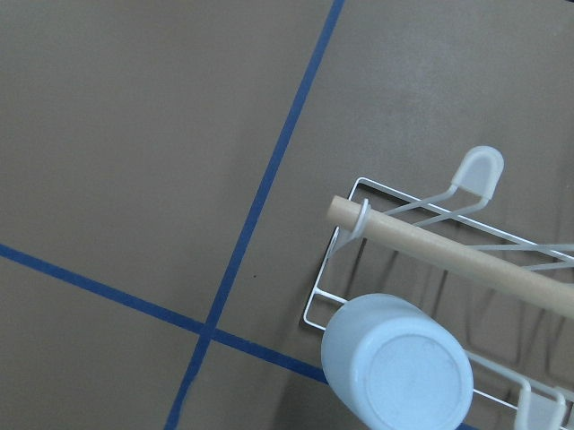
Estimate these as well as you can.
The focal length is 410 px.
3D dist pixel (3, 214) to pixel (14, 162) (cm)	4.9
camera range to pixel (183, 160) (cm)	37.7
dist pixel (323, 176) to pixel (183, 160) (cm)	12.8
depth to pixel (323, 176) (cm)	37.0
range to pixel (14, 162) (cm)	38.2
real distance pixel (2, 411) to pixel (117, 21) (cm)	36.7
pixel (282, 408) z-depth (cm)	33.8
